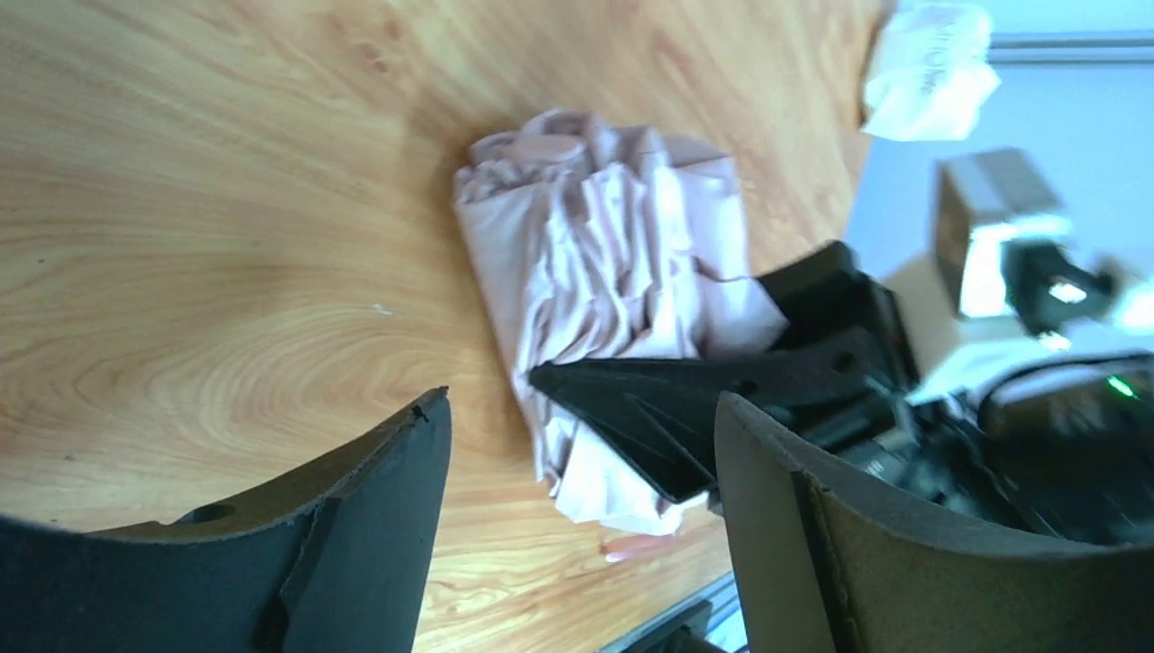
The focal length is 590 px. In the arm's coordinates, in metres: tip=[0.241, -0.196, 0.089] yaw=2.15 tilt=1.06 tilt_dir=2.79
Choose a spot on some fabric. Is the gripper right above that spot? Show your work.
Fabric: at (599, 259)
Where the gripper would land: (374, 334)
Gap right in the picture ≈ 0.052 m
Gap up in the picture ≈ 0.023 m
Picture right, in the arm's axes = (cos(yaw), sin(yaw)) = (cos(2.15), sin(2.15)) = (-0.547, 0.837)
Picture up, in the arm's axes = (-sin(yaw), cos(yaw)) = (-0.837, -0.547)
Move = gap right · picture right + gap up · picture up = 0.052 · (-0.547, 0.837) + 0.023 · (-0.837, -0.547) = (-0.048, 0.031) m
Goal = tip + move = (0.241, -0.196) + (-0.048, 0.031) = (0.193, -0.165) m
Length of the move = √((-0.048)² + 0.031²) = 0.057 m
Lined up (within 0.02 m)? 0.057 ≥ 0.02, so no
